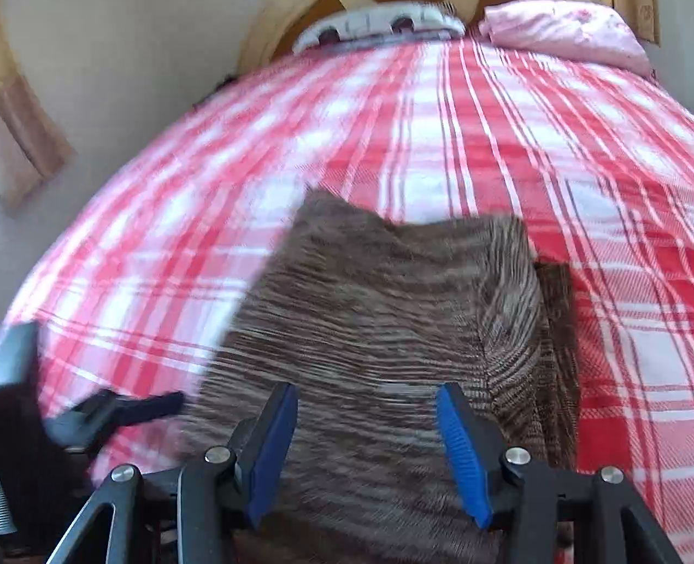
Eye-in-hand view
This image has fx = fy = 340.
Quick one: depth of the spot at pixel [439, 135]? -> The spot at pixel [439, 135] sits about 37.8 cm away.
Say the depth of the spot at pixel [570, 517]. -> Its depth is about 5.4 cm.
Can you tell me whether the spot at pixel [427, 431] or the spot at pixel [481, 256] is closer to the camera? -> The spot at pixel [427, 431] is in front.
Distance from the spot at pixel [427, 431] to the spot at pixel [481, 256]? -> I get 11.8 cm.
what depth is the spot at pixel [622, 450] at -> It's 11.2 cm away.
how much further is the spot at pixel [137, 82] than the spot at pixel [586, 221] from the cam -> 112.0 cm more distance.
